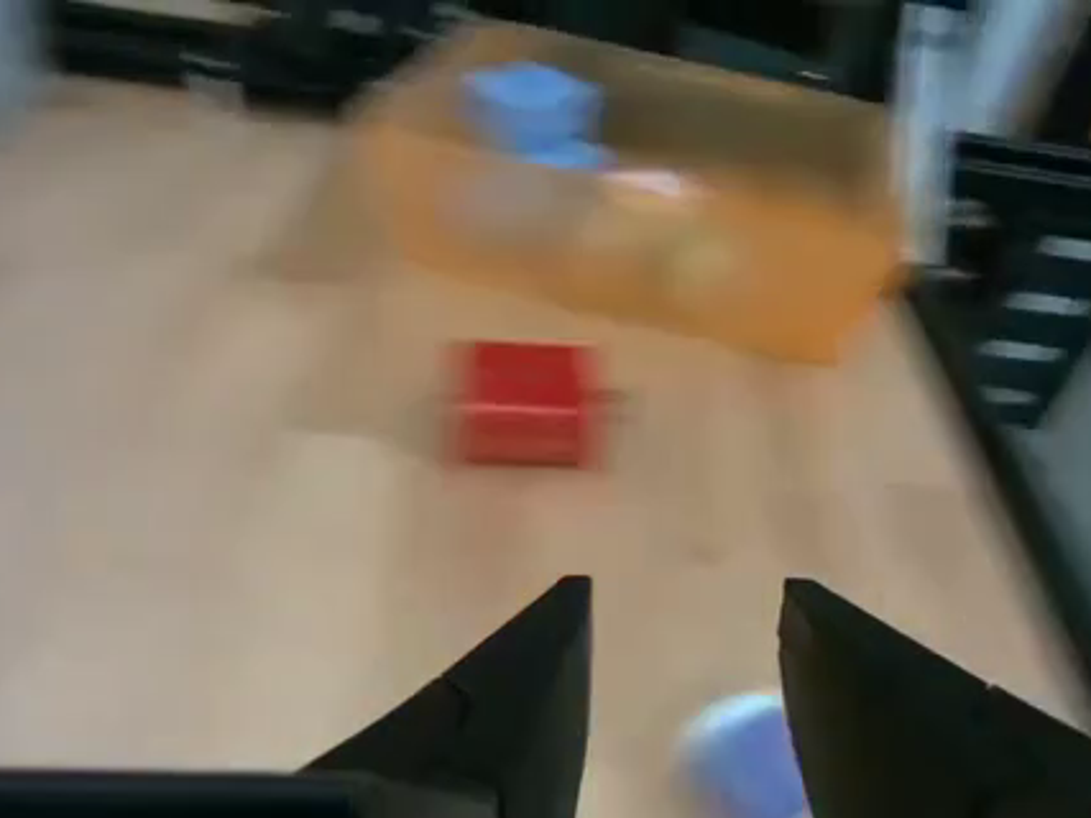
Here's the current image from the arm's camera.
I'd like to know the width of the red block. Approximately 4.7 cm.
